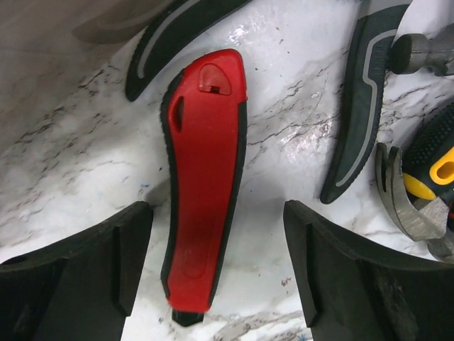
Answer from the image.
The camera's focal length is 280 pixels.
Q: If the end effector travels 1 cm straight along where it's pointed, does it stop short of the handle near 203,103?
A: Yep.
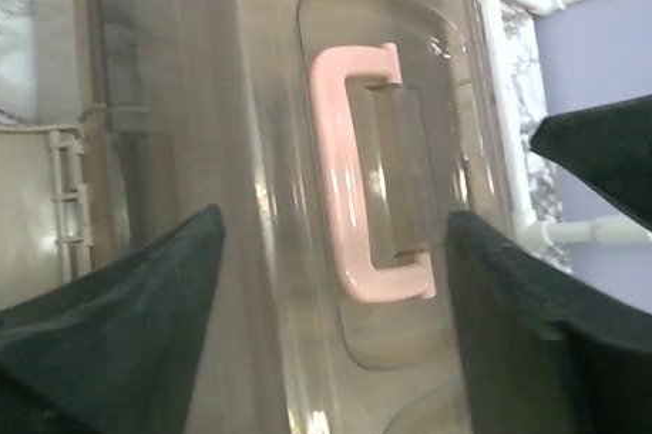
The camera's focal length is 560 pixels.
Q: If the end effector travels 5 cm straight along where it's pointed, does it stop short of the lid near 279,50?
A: Yep.
